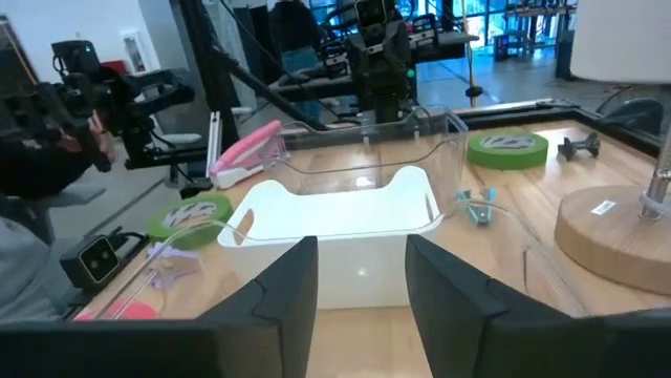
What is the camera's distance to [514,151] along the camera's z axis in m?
0.51

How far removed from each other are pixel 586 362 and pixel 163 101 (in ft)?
3.15

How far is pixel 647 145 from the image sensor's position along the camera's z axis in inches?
19.34

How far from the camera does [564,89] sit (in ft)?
12.56

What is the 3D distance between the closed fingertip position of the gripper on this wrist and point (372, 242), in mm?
156

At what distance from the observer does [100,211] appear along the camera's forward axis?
2804 mm

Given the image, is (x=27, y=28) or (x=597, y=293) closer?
(x=597, y=293)

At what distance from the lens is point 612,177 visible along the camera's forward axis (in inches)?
17.48

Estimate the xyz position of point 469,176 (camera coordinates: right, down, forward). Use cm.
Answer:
(20.6, -2.1, 50.8)

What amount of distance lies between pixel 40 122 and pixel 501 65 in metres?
5.85

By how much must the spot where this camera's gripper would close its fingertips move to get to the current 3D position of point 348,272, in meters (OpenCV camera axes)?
(0.003, 0.049, 0.174)

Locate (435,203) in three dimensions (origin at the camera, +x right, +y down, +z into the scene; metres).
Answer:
(0.093, 0.011, 0.304)

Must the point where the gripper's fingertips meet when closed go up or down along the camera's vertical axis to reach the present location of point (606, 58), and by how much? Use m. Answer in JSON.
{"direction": "up", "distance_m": 0.116}

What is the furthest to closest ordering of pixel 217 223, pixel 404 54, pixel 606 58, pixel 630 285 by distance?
pixel 404 54 > pixel 217 223 > pixel 630 285 > pixel 606 58

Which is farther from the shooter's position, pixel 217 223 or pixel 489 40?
pixel 489 40

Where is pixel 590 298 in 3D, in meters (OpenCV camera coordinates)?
(0.212, 0.088, 0.274)

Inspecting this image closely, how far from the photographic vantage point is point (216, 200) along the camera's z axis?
515 mm

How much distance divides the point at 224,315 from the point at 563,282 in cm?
32.9

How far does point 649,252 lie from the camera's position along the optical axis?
264 mm

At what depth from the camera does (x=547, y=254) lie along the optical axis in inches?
12.97

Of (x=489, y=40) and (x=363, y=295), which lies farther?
(x=489, y=40)

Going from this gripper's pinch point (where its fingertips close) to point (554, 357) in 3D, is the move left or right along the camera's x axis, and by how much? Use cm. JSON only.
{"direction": "right", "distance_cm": 1.9}

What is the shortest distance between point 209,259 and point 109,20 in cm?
599.5

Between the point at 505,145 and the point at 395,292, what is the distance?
0.38m

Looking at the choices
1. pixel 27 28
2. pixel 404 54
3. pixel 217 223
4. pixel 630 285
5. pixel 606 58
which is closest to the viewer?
pixel 606 58

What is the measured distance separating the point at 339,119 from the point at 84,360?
0.90 meters

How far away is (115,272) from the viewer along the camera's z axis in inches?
16.12
